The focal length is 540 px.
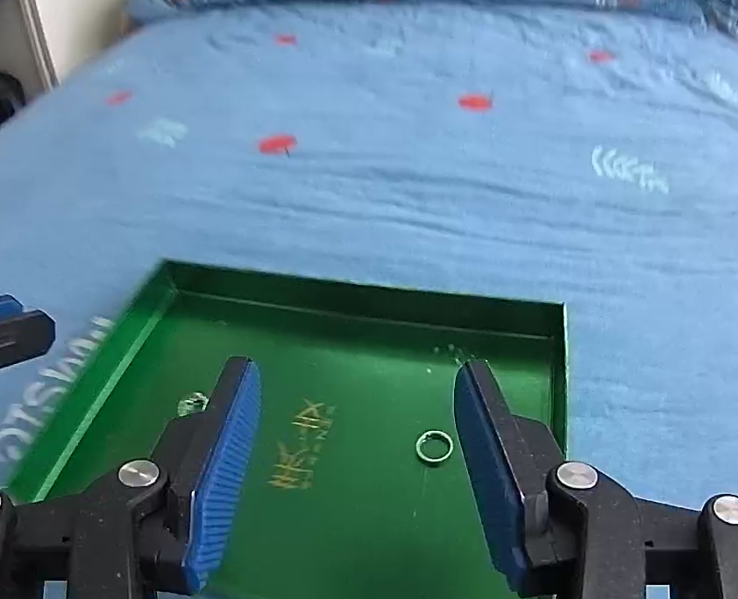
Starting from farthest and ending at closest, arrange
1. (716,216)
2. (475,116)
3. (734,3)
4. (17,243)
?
(734,3) > (475,116) > (17,243) > (716,216)

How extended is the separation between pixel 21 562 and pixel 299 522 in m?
0.229

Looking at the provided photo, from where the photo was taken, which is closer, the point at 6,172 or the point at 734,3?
the point at 6,172

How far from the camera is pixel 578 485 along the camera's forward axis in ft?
0.254

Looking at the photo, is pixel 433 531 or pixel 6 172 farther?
pixel 6 172

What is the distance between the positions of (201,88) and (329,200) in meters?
0.406

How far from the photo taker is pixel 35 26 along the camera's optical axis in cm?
115.3

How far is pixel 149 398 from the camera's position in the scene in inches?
13.53

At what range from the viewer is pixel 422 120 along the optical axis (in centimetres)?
61.0

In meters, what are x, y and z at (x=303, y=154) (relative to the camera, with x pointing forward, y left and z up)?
(0.569, 0.071, 0.157)

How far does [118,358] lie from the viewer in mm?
357

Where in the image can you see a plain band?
(435, 446)

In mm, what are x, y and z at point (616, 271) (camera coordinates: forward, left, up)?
(404, -199, 18)

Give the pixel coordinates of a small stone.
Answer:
[194, 405]

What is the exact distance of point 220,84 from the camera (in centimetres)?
75.6

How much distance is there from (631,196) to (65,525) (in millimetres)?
526

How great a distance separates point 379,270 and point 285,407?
0.467ft

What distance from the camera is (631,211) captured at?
1.515 feet

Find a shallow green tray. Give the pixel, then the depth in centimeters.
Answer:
(135, 326), 37.4 centimeters

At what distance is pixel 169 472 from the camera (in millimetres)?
82
